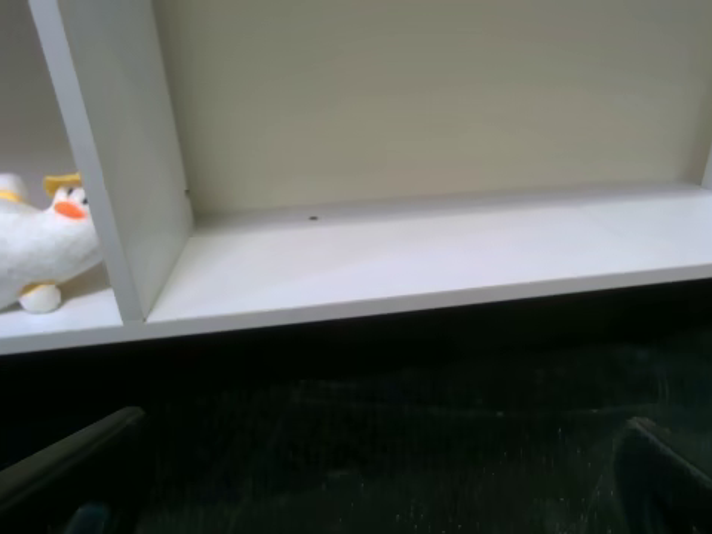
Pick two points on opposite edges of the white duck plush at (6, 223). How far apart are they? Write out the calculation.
Actual size ≈ 8.6 cm
Edge pixels: (6, 174), (6, 306)
Size in the image = 306 − 174 = 132 px
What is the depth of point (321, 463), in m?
0.310
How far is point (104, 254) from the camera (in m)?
0.277
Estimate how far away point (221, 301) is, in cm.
31.8
